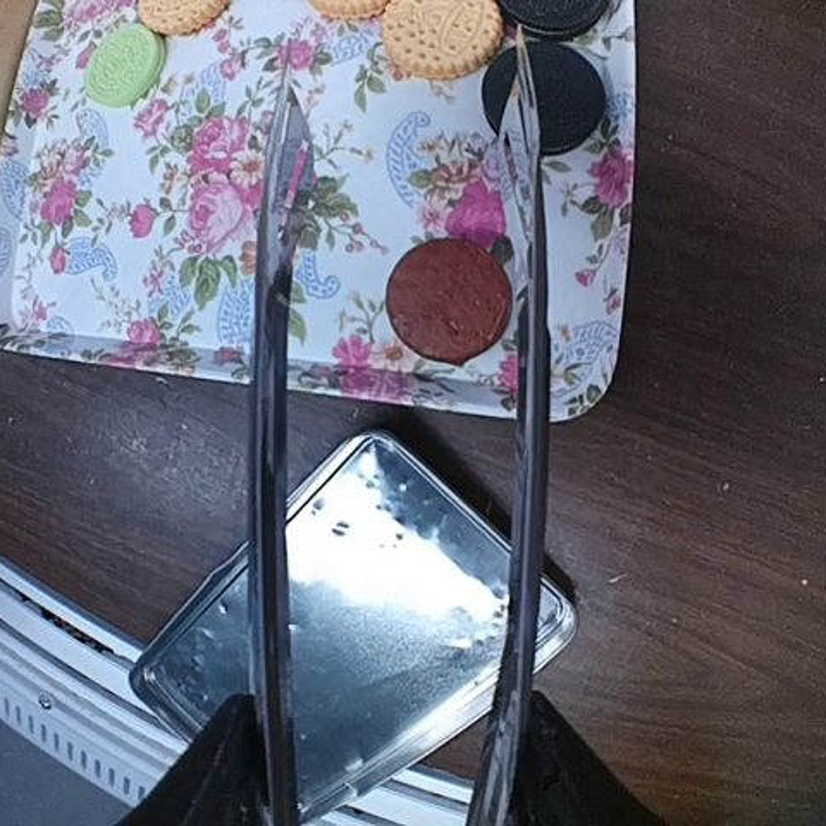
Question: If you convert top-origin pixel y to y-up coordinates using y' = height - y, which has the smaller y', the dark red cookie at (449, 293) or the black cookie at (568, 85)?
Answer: the dark red cookie

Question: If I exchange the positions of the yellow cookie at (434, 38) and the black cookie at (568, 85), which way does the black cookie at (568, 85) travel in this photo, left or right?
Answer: left

